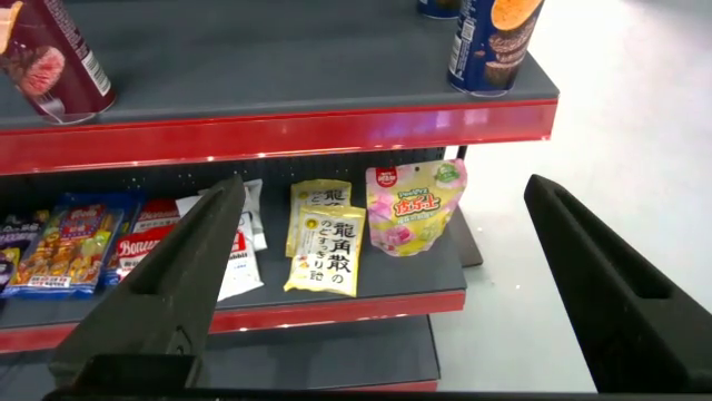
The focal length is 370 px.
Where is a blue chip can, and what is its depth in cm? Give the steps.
Position in the image: (497, 21)
Opposite edges: (455, 36), (525, 51)
Size in pixels = √((525 - 455)² + (51 - 36)²) = 72 px
Actual size ≈ 6.1 cm
Distance from the camera = focal length × actual size / size in pixels = 370 × 6.1 / 72 = 31.3 cm
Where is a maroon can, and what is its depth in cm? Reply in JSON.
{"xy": [48, 61], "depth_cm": 28.2}
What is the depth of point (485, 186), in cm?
155.5
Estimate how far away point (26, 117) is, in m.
0.329
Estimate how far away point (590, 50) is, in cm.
213.7
